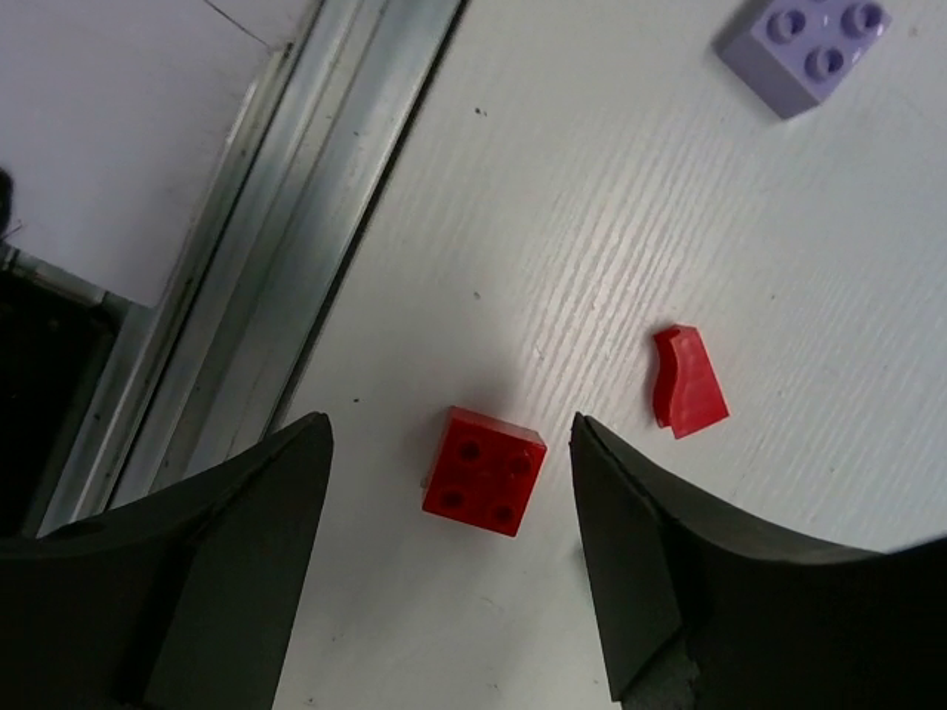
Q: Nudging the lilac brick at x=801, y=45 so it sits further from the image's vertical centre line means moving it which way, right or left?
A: Right.
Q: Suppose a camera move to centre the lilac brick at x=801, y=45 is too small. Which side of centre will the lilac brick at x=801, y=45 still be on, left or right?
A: Right.
